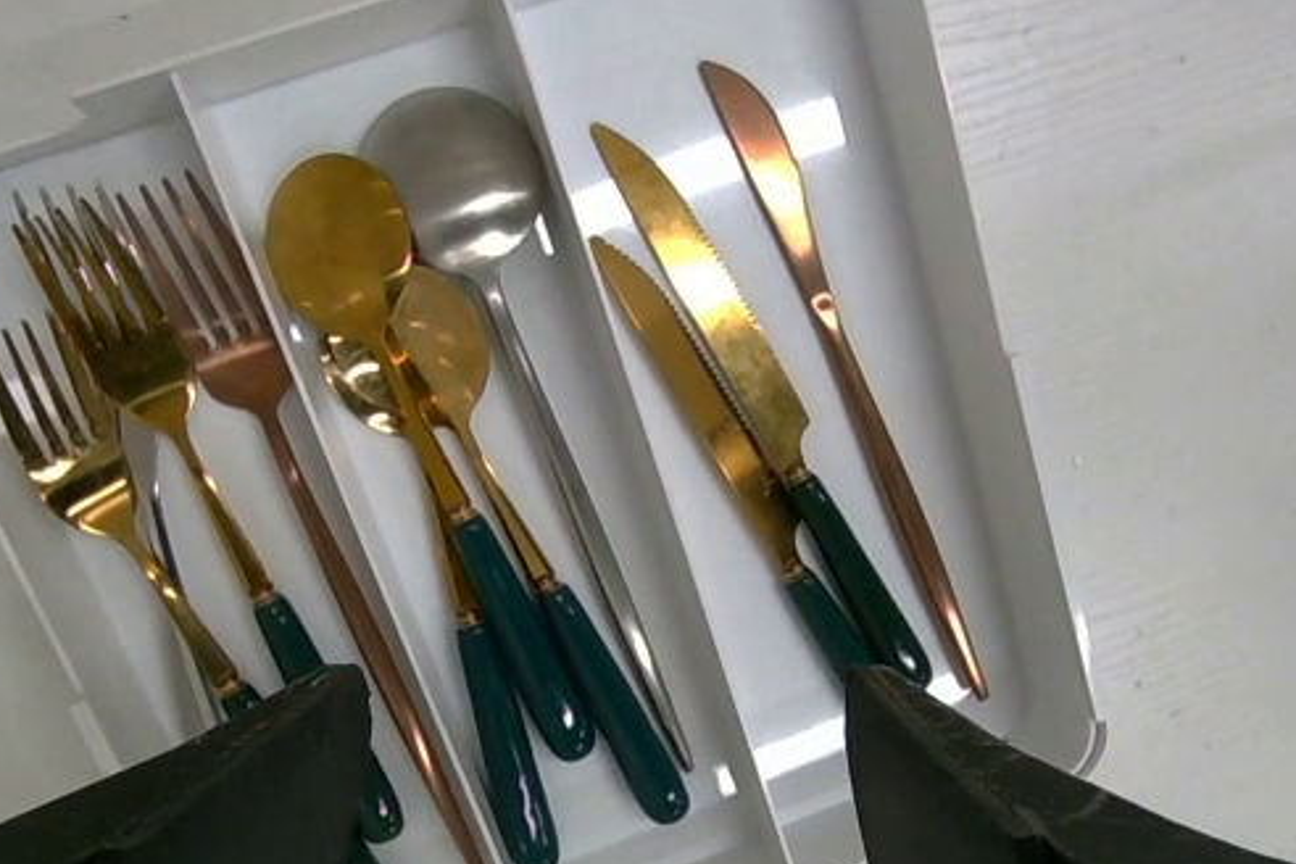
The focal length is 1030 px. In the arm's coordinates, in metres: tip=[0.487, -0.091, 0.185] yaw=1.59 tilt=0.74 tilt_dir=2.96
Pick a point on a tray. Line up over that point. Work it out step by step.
Tray: at (583, 27)
Going straight down, the gripper lands at: (524, 546)
Offset right in the image ≈ 0.020 m
Offset up in the image ≈ 0.143 m
Image right, in the arm's axes = (cos(yaw), sin(yaw)) = (cos(1.59), sin(1.59)) = (-0.019, 1.000)
Image up, in the arm's axes = (-sin(yaw), cos(yaw)) = (-1.000, -0.019)
Move = offset right * image right + offset up * image up = 0.020 * (-0.019, 1.000) + 0.143 * (-1.000, -0.019) = (-0.143, 0.017) m
Goal = tip + move = (0.487, -0.091) + (-0.143, 0.017) = (0.344, -0.074) m
Length of the move = sqrt((-0.143)^2 + 0.017^2) = 0.144 m
Already lined up (within 0.02 m)? 0.144 >= 0.02, so no
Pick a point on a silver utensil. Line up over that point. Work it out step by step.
Silver utensil: at (459, 154)
Going straight down, the gripper lands at: (524, 546)
Offset right in the image ≈ -0.015 m
Offset up in the image ≈ 0.106 m
Image right, in the arm's axes = (cos(yaw), sin(yaw)) = (cos(1.59), sin(1.59)) = (-0.019, 1.000)
Image up, in the arm's axes = (-sin(yaw), cos(yaw)) = (-1.000, -0.019)
Move = offset right * image right + offset up * image up = -0.015 * (-0.019, 1.000) + 0.106 * (-1.000, -0.019) = (-0.106, -0.017) m
Goal = tip + move = (0.487, -0.091) + (-0.106, -0.017) = (0.381, -0.108) m
Length of the move = sqrt((-0.106)^2 + (-0.017)^2) = 0.107 m
Already lined up (within 0.02 m)? 0.107 >= 0.02, so no
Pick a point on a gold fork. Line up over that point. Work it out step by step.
Gold fork: at (72, 457)
Going straight down, the gripper lands at: (524, 546)
Offset right in the image ≈ -0.117 m
Offset up in the image ≈ 0.029 m
Image right, in the arm's axes = (cos(yaw), sin(yaw)) = (cos(1.59), sin(1.59)) = (-0.019, 1.000)
Image up, in the arm's axes = (-sin(yaw), cos(yaw)) = (-1.000, -0.019)
Move = offset right * image right + offset up * image up = -0.117 * (-0.019, 1.000) + 0.029 * (-1.000, -0.019) = (-0.027, -0.118) m
Goal = tip + move = (0.487, -0.091) + (-0.027, -0.118) = (0.460, -0.209) m
Length of the move = sqrt((-0.027)^2 + (-0.118)^2) = 0.121 m
Already lined up (within 0.02 m)? 0.121 >= 0.02, so no
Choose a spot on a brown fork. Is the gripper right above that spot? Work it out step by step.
Brown fork: at (243, 375)
Going straight down, the gripper lands at: (524, 546)
Offset right in the image ≈ -0.074 m
Offset up in the image ≈ 0.049 m
Image right, in the arm's axes = (cos(yaw), sin(yaw)) = (cos(1.59), sin(1.59)) = (-0.019, 1.000)
Image up, in the arm's axes = (-sin(yaw), cos(yaw)) = (-1.000, -0.019)
Move = offset right * image right + offset up * image up = -0.074 * (-0.019, 1.000) + 0.049 * (-1.000, -0.019) = (-0.048, -0.075) m
Goal = tip + move = (0.487, -0.091) + (-0.048, -0.075) = (0.439, -0.166) m
Length of the move = sqrt((-0.048)^2 + (-0.075)^2) = 0.089 m
Lined up (within 0.02 m)? 0.089 >= 0.02, so no
